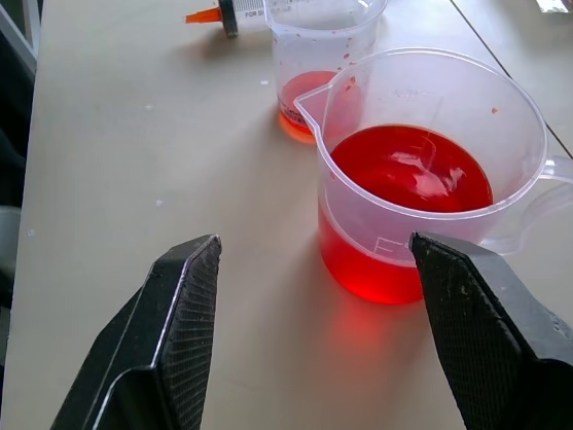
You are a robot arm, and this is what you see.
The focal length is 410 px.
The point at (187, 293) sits 0.072 metres from the camera.
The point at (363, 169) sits 0.223 metres from the camera.
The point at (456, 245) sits 0.087 metres from the camera.
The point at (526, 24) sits 0.363 metres from the camera.
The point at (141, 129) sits 0.314 metres from the camera.
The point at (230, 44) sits 0.358 metres from the camera.
